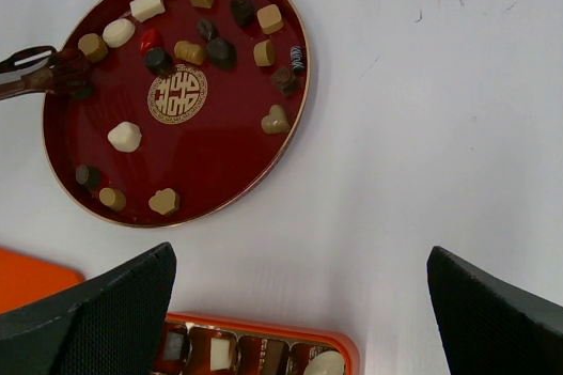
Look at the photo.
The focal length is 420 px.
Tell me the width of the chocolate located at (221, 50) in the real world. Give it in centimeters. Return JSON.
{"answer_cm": 3.5}
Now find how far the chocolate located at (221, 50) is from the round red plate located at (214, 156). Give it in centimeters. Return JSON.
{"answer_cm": 11.1}
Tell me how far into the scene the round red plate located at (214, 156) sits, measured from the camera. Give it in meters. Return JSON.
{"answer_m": 0.418}
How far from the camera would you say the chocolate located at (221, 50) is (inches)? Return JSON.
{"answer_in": 16.9}
